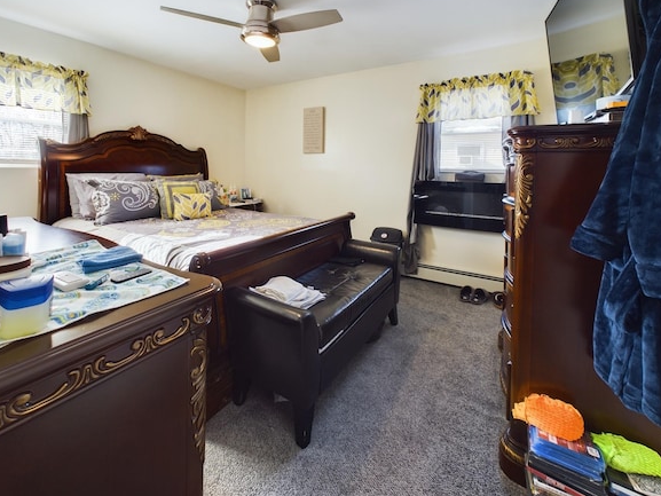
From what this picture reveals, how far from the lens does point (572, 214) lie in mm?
1278

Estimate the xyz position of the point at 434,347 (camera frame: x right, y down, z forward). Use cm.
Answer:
(78, 75, 259)

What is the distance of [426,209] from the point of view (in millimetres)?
3898

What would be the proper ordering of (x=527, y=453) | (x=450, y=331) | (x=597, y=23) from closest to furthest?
(x=527, y=453), (x=597, y=23), (x=450, y=331)

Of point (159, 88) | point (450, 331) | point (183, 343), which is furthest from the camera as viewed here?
point (159, 88)

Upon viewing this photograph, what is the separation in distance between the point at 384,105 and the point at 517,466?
372 centimetres

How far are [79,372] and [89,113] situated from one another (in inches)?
144

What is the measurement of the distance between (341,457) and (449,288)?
2.74m

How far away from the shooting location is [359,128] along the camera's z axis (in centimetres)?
430

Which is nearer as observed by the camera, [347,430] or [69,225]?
[347,430]

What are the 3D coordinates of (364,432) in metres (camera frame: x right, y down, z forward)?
(0.17, 0.93, 1.73)

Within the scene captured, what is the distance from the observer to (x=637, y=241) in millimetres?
870

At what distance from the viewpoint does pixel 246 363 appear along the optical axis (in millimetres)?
1811

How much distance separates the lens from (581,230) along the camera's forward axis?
3.45ft

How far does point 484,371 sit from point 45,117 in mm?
4235

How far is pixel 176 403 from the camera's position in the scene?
787 millimetres

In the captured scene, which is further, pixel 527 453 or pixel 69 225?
pixel 69 225

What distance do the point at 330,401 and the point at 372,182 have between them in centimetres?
295

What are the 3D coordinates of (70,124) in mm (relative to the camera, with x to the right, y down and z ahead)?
(-2478, -1177, 3146)

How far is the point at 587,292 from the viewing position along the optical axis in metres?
1.28

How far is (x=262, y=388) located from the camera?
179 cm

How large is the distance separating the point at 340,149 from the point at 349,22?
1.69m

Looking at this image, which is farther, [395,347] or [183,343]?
[395,347]
